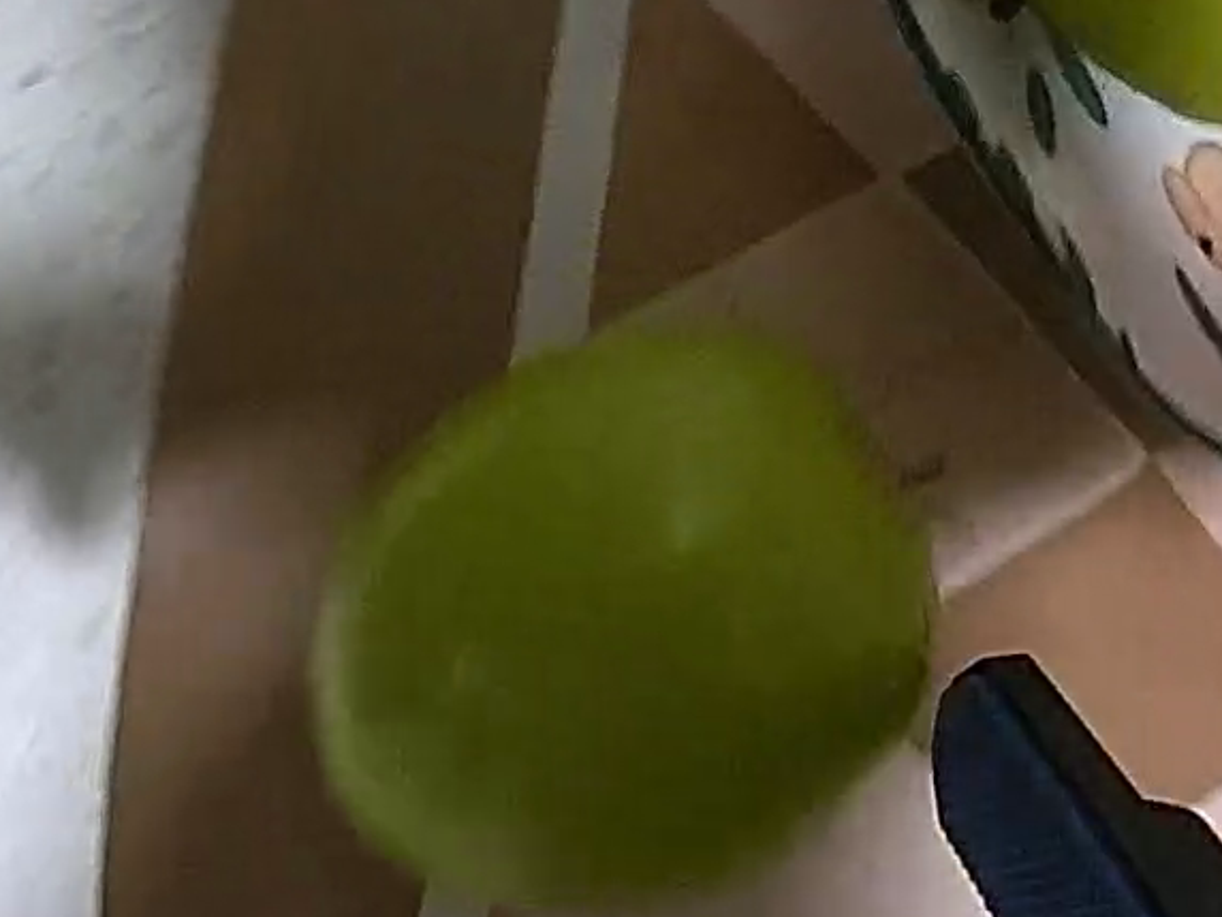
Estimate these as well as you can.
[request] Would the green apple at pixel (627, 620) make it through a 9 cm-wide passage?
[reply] yes
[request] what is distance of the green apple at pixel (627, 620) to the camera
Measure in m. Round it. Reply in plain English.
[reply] The z-distance from the camera to the green apple at pixel (627, 620) is 0.10 m.
